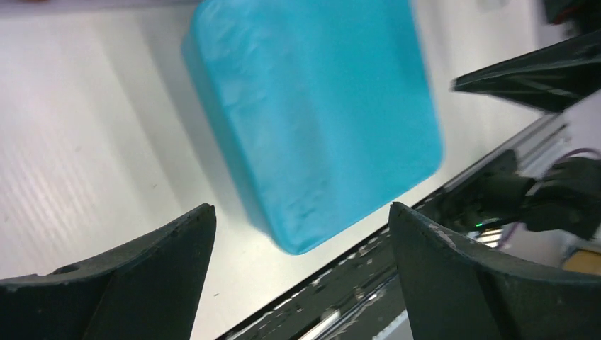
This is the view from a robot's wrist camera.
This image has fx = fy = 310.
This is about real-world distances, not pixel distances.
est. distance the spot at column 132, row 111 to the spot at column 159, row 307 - 17.4 cm
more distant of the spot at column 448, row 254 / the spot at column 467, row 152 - the spot at column 467, row 152
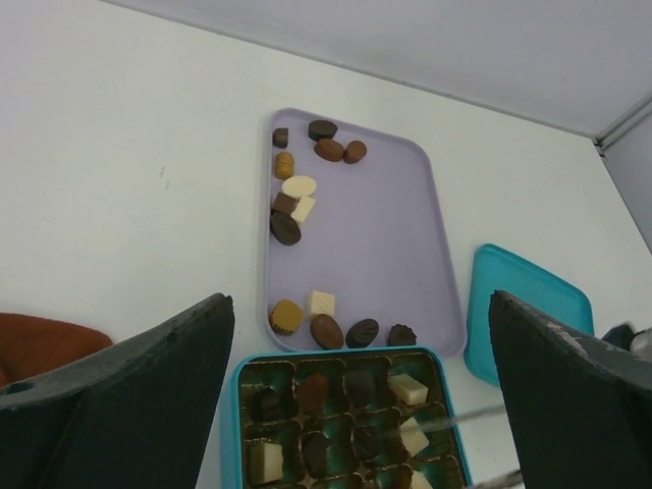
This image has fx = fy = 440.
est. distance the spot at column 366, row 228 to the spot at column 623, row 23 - 56.2 cm
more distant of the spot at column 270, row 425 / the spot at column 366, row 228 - the spot at column 366, row 228
